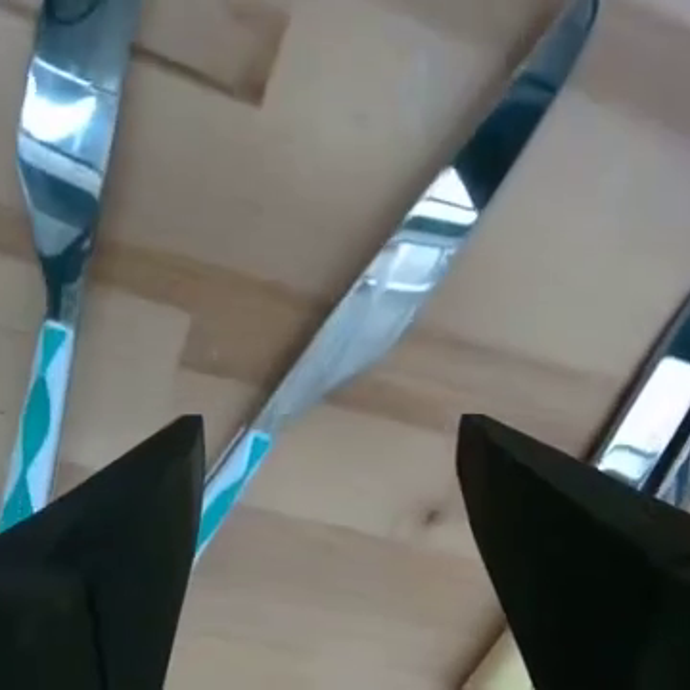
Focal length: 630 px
Is the silver-bladed knife near (361, 332) at a distance of less than 2.5 centimeters from the tips of the gripper fingers?
no
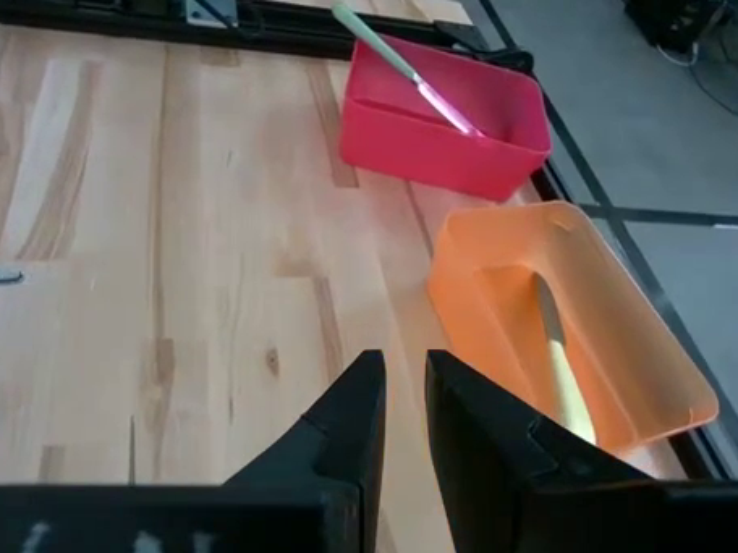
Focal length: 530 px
Is the orange bin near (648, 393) at a distance of less than 20 centimeters from the tips of the gripper fingers?
no
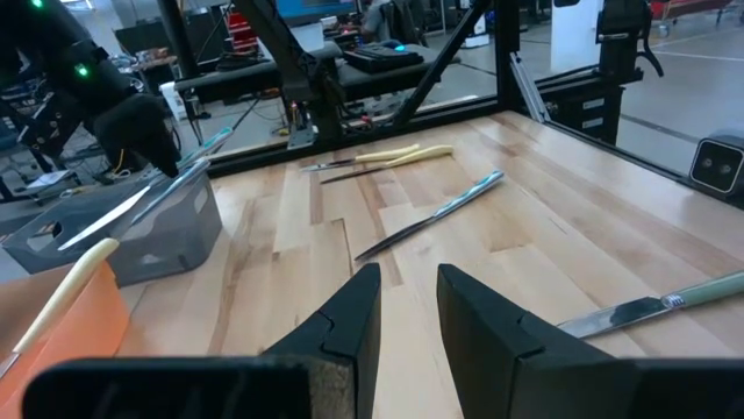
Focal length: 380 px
Is the knife near (619, 315) at a distance of less than 30 centimeters from the tips of the gripper fingers?
yes
